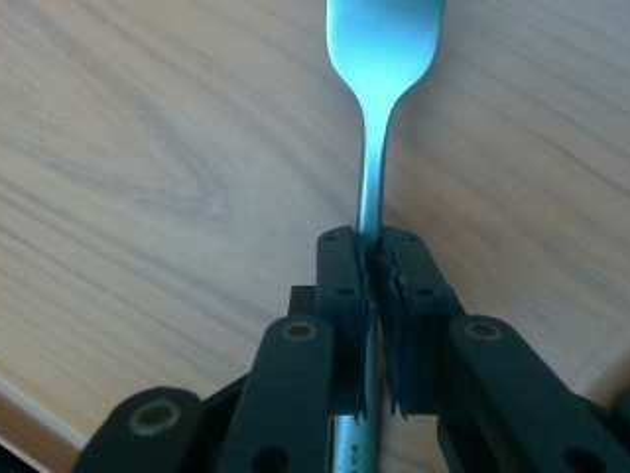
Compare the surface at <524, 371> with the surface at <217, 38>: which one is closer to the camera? It's the surface at <524, 371>.
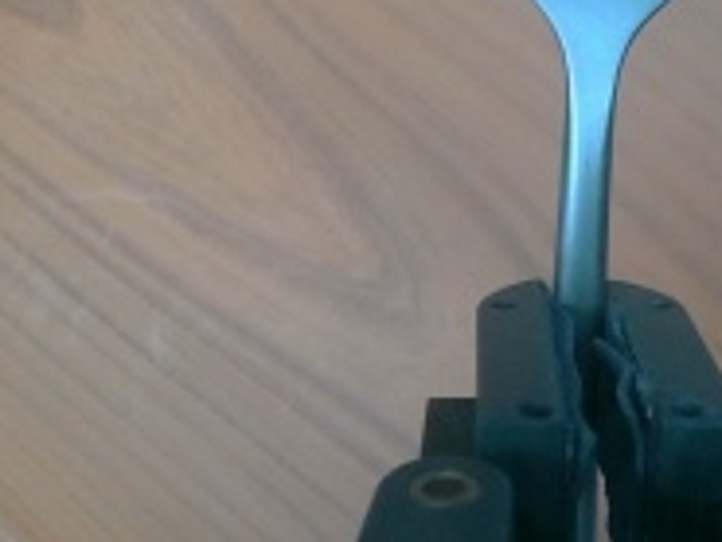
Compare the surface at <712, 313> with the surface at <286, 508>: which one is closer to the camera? It's the surface at <712, 313>.
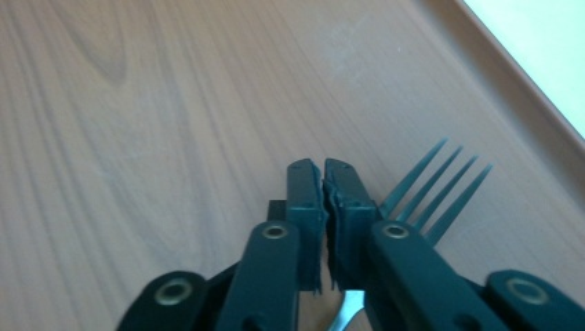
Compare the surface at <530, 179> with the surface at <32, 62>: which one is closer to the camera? It's the surface at <530, 179>.
